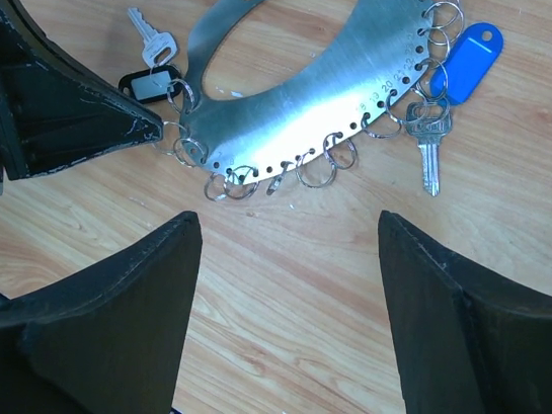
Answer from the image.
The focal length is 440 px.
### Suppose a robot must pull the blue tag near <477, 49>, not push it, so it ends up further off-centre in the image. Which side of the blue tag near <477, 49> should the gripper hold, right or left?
right

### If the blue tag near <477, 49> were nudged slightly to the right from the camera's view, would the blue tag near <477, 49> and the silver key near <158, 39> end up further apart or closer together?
further apart

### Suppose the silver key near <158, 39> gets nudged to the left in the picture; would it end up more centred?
no

